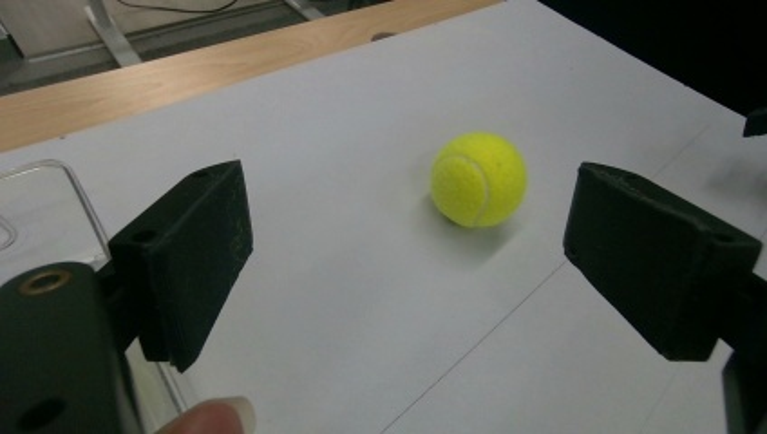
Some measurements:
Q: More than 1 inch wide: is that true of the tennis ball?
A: Yes.
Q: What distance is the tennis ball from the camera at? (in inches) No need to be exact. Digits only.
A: 10
